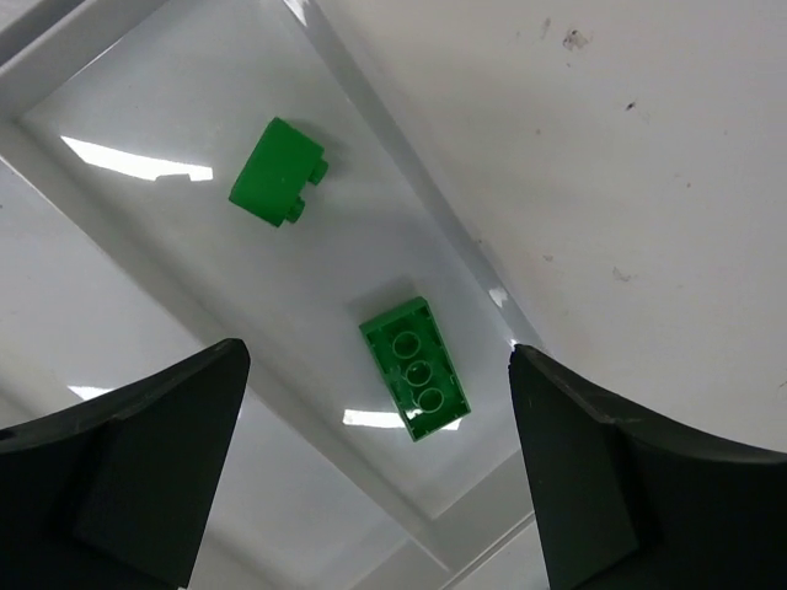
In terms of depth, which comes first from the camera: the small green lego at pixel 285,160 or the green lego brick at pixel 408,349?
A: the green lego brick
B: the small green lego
B
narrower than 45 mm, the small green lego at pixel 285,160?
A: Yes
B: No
A
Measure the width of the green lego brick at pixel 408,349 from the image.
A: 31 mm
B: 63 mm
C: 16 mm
A
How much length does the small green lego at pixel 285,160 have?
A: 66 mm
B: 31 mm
B
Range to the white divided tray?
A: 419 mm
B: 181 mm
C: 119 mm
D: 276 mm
B
